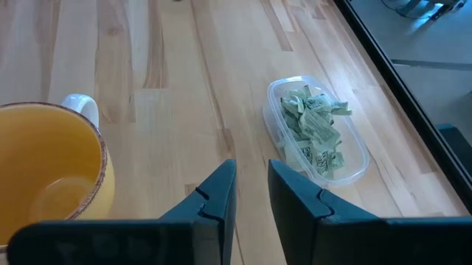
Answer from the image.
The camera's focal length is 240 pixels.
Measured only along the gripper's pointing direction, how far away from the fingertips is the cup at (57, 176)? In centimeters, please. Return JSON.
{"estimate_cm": 8.4}
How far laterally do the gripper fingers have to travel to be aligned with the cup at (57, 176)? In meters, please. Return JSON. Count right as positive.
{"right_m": -0.164}
